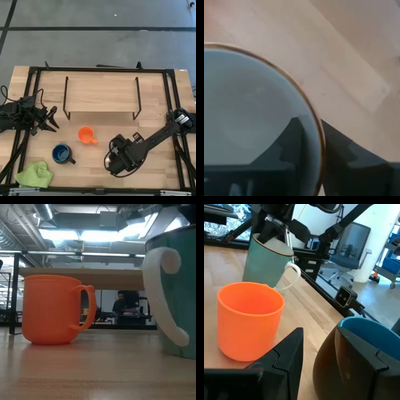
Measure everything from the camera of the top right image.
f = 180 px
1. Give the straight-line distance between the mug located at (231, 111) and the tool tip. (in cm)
5.5 centimeters
